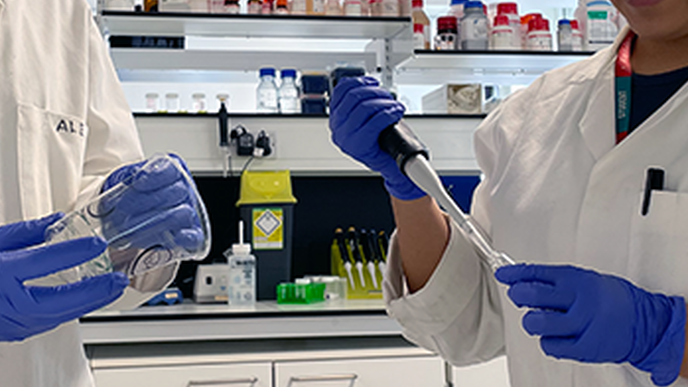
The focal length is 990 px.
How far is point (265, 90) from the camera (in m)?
3.434
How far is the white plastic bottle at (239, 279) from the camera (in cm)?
283.6
